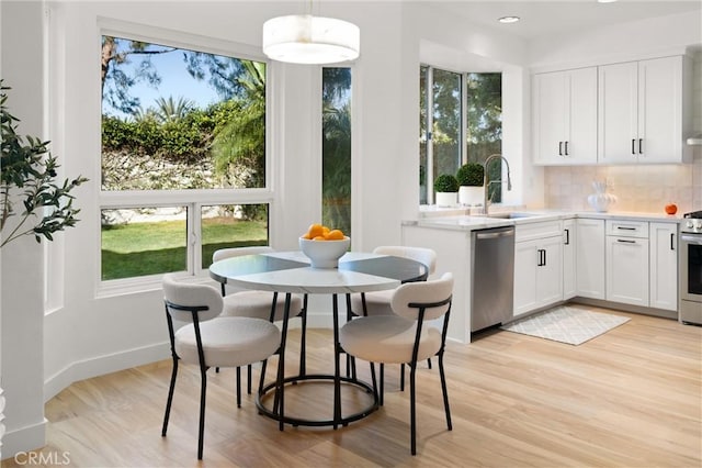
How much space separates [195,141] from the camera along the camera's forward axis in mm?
4359

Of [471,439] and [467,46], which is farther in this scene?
[467,46]

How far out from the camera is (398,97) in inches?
186

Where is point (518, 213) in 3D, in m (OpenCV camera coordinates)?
(1.66, -0.20, 5.78)

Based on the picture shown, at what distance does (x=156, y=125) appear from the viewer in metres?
4.13

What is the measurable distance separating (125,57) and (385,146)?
2042 millimetres

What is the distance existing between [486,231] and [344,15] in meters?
2.06

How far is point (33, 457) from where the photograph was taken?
2623mm

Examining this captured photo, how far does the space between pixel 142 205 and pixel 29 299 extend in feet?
4.70

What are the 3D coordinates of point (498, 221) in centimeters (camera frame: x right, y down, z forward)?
(120, -10, 475)

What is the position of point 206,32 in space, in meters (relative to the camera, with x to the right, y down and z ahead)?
(-1.04, -1.44, 4.18)

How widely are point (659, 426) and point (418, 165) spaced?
8.90 ft

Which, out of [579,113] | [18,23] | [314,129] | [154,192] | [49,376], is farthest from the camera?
[579,113]

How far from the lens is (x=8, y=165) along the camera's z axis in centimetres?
230

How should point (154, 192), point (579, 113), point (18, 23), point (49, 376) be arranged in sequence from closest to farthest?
point (18, 23) → point (49, 376) → point (154, 192) → point (579, 113)

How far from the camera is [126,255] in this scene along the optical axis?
4023 millimetres

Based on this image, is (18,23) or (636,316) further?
(636,316)

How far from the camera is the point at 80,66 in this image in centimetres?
356

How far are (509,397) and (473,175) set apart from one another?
2.54 metres

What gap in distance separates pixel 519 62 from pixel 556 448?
441 centimetres

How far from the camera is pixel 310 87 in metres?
4.79

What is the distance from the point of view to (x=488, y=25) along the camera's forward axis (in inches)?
219

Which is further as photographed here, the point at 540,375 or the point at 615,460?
the point at 540,375
